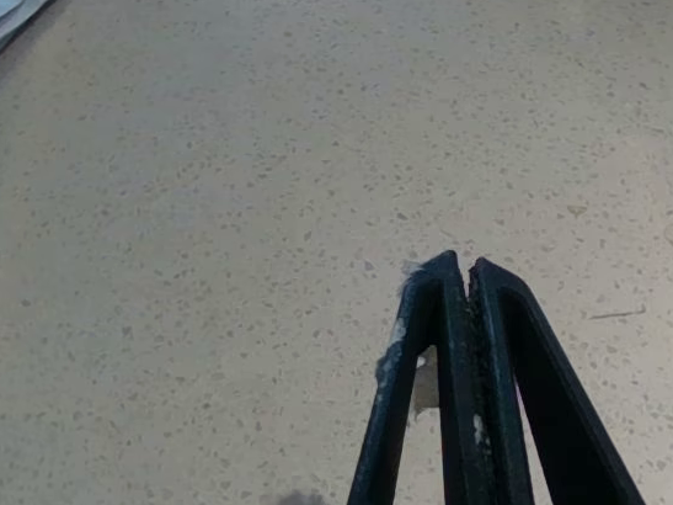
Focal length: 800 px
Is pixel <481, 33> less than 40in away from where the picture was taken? Yes
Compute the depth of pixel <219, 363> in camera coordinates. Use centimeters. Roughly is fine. Approx. 36cm
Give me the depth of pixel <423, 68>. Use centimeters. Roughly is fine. Approx. 45cm
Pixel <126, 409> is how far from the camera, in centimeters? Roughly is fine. Approx. 35cm
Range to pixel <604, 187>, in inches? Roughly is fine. Approx. 15in
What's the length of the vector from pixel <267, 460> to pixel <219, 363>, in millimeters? Approx. 51mm
